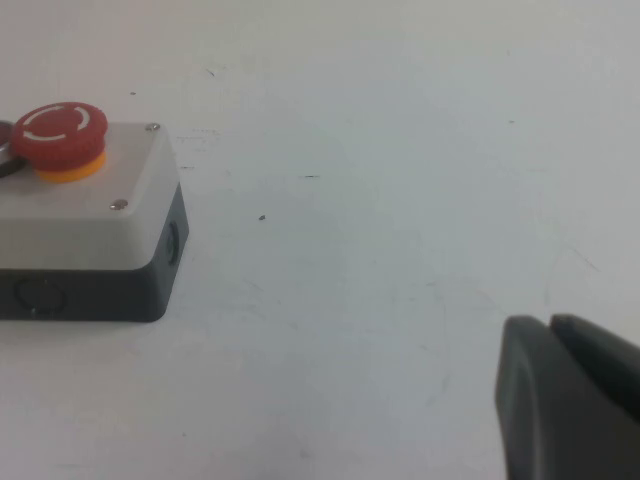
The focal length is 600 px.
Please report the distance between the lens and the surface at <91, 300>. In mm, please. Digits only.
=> 274
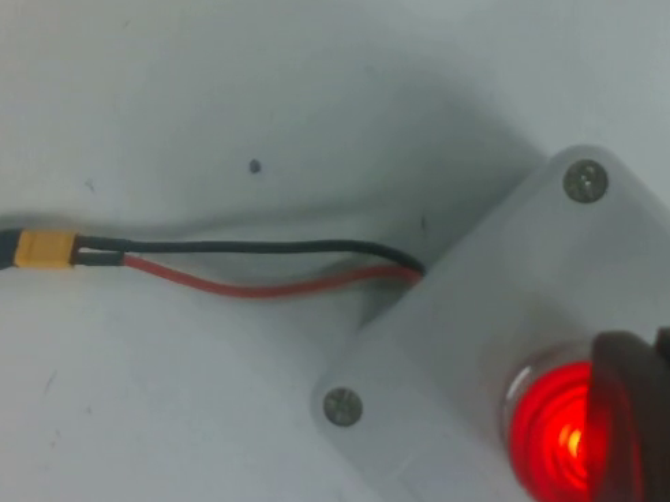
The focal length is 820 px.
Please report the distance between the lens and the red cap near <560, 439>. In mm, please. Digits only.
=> 135
